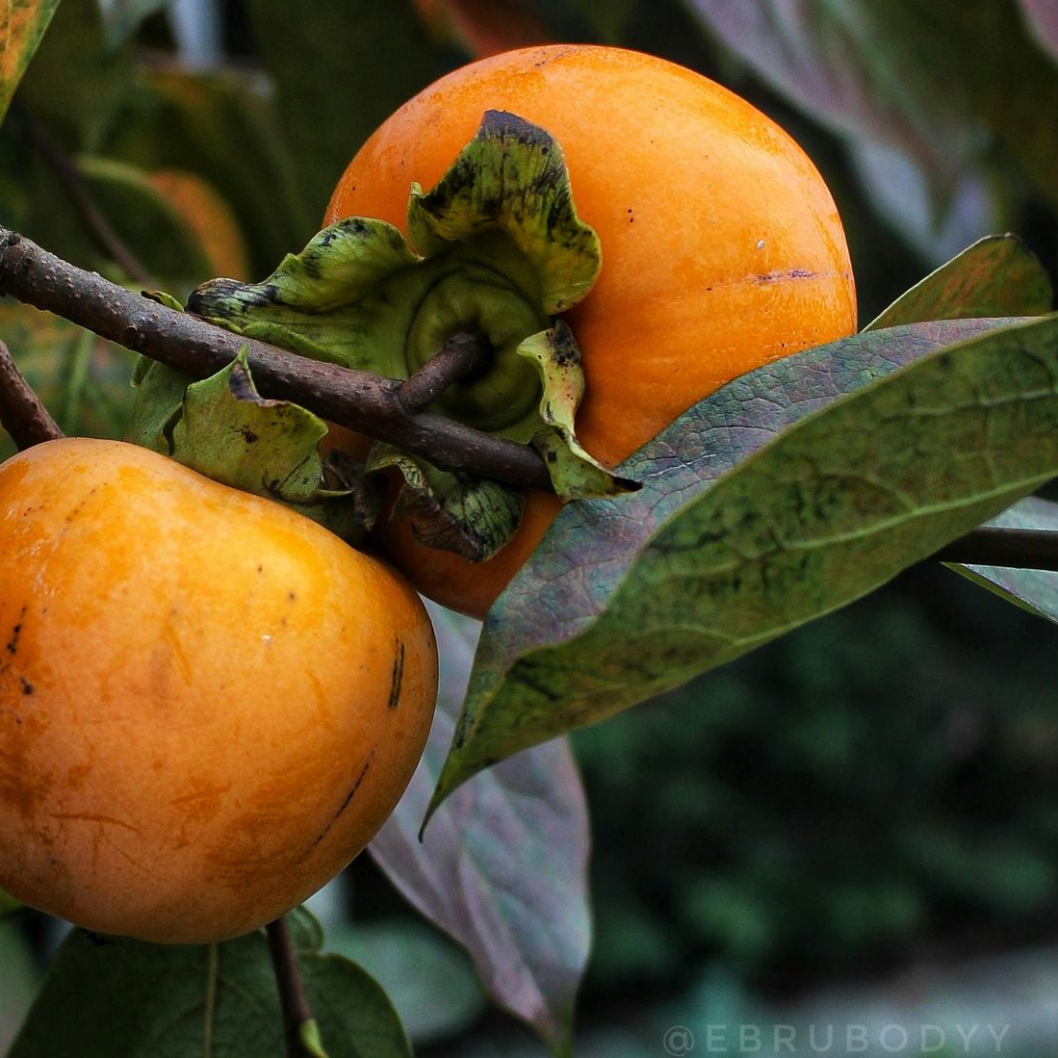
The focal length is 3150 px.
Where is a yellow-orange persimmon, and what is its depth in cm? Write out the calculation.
Position in the image: (660, 238)
Edge pixels: (477, 614), (656, 60)
Span in the image = sqrt((656 - 477)^2 + (614 - 60)^2) = 582 px
Physical span ≈ 6.9 cm
Distance from the camera = focal length * physical span / span in the image = 3150 * 6.9 / 582 = 37.3 cm
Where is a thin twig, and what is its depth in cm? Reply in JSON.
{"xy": [220, 348], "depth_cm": 35.3}
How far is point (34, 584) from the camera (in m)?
0.349
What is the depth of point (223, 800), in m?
0.350
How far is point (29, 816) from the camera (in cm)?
35.6
